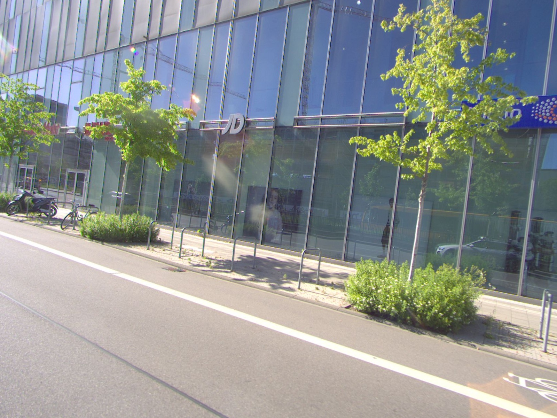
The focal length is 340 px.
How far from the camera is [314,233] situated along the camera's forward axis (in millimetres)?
26932

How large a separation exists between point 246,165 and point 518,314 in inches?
451

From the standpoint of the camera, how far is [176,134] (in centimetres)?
1431

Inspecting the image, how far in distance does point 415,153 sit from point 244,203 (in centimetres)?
975

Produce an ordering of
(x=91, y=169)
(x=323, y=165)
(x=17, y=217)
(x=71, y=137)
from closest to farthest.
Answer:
(x=323, y=165)
(x=17, y=217)
(x=91, y=169)
(x=71, y=137)

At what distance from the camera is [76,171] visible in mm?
21727

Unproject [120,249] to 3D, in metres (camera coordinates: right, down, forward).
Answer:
(-4.62, 1.15, 10.40)

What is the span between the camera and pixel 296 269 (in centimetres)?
998

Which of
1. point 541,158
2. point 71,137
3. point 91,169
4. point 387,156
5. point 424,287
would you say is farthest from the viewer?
point 71,137

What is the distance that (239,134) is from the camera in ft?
47.2

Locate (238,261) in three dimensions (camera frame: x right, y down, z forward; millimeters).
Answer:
(-1212, 1535, 10468)

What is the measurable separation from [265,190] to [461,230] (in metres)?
8.00

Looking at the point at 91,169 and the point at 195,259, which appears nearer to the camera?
the point at 195,259

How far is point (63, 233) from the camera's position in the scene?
12419 millimetres

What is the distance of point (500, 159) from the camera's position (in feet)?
29.4

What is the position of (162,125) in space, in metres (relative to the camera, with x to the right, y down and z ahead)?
(-3.77, -2.60, 11.55)

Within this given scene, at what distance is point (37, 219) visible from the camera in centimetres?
1565

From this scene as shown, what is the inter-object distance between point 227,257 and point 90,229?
455cm

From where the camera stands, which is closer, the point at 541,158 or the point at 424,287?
the point at 424,287

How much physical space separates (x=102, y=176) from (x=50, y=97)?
8.61 metres

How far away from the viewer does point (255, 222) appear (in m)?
14.9

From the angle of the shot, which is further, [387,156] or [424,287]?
[387,156]

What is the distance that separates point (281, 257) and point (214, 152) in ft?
18.8
